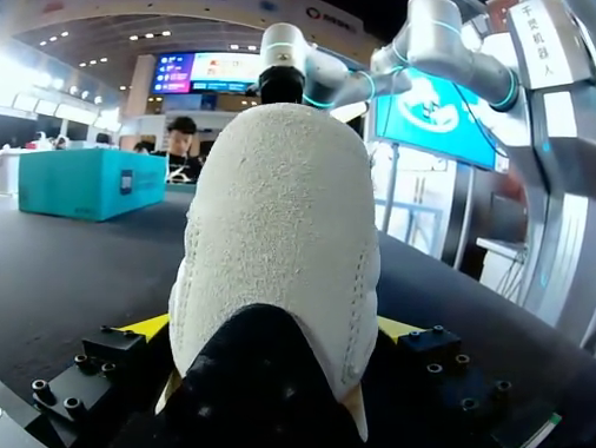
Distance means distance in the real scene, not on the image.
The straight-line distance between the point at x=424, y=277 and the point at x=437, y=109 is 63.1 inches.
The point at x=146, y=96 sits 216.3 inches from the camera.
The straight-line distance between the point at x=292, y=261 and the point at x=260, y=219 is 0.5 inches.
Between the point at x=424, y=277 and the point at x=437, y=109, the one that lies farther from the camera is the point at x=437, y=109.
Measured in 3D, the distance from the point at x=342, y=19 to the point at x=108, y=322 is 336.3 inches.
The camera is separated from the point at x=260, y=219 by 2.4 inches.
